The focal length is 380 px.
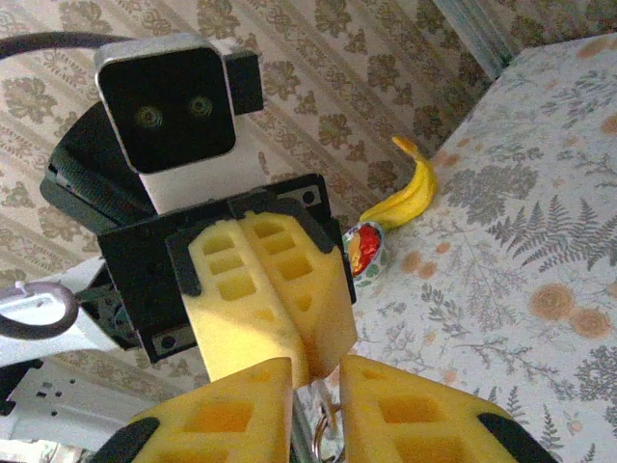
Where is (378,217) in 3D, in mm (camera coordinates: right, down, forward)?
(115, -24, 649)

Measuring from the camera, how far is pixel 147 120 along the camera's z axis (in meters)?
0.133

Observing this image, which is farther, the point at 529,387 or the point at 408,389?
the point at 529,387

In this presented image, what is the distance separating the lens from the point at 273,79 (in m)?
0.656

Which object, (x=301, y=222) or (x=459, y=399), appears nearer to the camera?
(x=459, y=399)

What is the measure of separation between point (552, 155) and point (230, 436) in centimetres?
54.7

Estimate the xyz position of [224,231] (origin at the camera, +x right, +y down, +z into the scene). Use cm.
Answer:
(-3.1, 0.0, 13.5)

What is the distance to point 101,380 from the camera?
719 millimetres

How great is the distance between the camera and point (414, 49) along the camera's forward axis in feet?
2.324

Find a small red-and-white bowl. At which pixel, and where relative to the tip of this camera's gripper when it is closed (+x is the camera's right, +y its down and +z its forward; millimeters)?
(365,252), offset (81, -4, 474)

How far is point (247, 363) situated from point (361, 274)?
46.8 centimetres

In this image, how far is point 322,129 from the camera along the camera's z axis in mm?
705

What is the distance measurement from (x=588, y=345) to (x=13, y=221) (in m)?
0.797

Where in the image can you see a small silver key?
[324,425]

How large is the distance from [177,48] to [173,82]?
11 millimetres

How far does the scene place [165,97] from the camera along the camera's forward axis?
0.131 meters

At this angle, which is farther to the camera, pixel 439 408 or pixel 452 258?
pixel 452 258

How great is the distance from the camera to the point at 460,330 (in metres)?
0.434

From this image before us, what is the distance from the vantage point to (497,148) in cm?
57.0
